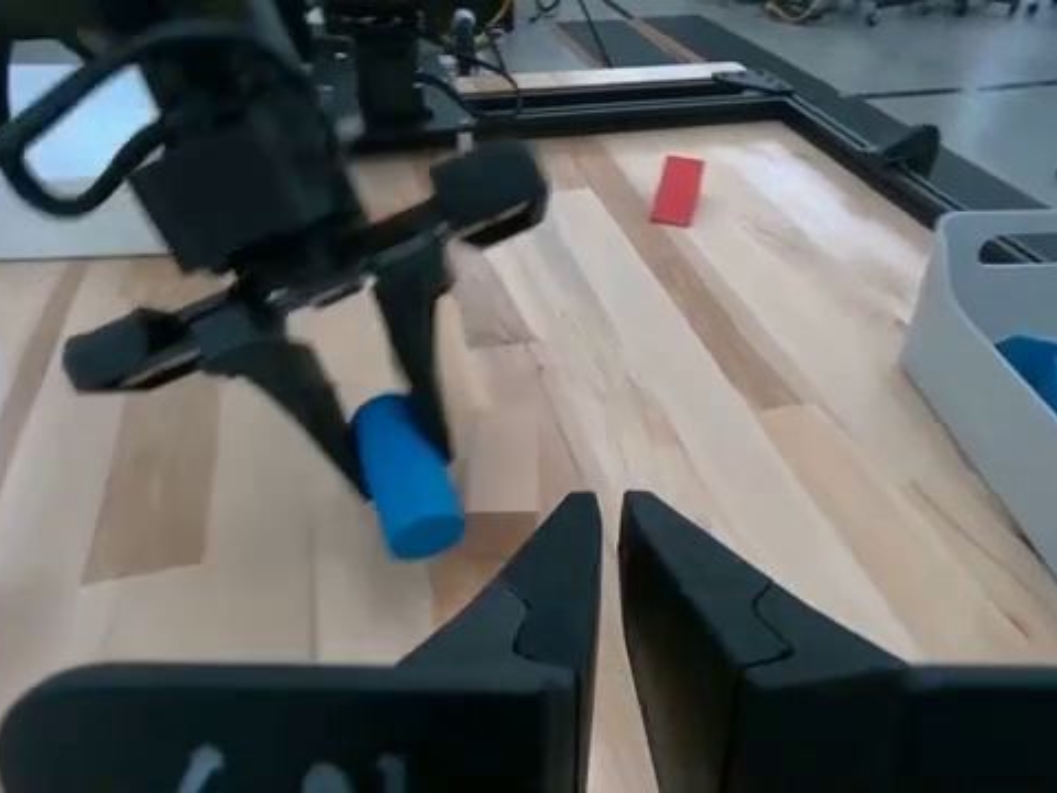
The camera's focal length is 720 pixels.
Give an estimate of the overall length of the blue cylinder.
A. 166 millimetres
B. 264 millimetres
C. 66 millimetres
D. 104 millimetres
C

the blue cylinder, width
A. 43 millimetres
B. 30 millimetres
B

What distance separates the blue cylinder from the camera?
A. 389 millimetres
B. 263 millimetres
B

